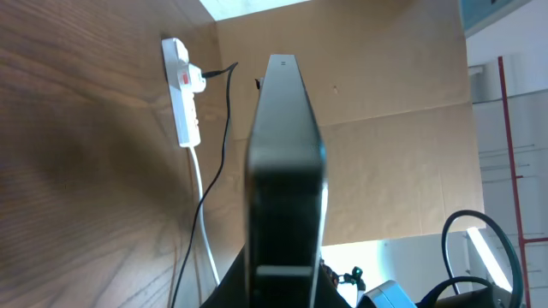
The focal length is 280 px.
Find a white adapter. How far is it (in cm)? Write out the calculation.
Pixel: (185, 79)
Opposite edges: (179, 40), (197, 144)
Span in the image = √((197 - 179)² + (144 - 40)²) = 106 px
True span ≈ 20.3 cm
Depth = focal length × true span / span in the image = 280 × 20.3 / 106 = 53.6 cm
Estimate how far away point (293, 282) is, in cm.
5.4
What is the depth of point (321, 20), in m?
0.923
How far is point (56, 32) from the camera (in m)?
0.282
